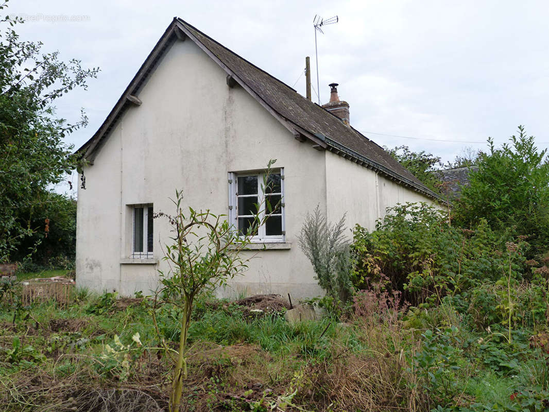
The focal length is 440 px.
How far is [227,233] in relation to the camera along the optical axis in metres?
3.67

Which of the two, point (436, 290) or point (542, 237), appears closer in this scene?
point (436, 290)

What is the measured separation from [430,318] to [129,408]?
163 inches

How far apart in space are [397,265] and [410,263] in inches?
10.9

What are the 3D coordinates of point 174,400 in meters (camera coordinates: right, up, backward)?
(-0.76, -1.48, -3.36)

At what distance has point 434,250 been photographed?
8.63m

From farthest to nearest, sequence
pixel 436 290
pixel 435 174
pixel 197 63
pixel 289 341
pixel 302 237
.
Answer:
pixel 435 174 > pixel 197 63 > pixel 302 237 > pixel 436 290 > pixel 289 341

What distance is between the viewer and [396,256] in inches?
348

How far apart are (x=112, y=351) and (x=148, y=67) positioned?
8.47m

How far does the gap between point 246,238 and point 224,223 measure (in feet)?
0.68

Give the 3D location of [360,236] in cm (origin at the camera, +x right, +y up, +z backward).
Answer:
(182, -64, -933)

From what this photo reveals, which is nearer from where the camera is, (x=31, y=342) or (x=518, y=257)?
(x=31, y=342)

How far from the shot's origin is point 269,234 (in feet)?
30.6

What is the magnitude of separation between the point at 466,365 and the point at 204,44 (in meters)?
8.48

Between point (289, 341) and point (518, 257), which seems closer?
point (289, 341)

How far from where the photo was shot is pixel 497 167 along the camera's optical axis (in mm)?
11945

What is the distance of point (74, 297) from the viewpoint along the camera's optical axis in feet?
33.1

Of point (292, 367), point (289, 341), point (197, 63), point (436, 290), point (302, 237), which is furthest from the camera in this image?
point (197, 63)

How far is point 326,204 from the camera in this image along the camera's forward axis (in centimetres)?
867

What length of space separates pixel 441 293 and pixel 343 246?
1919 mm

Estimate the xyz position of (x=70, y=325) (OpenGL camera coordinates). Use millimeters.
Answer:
(-3106, -1818, -6707)

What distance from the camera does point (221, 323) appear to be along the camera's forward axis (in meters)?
6.50

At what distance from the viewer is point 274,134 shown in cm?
934
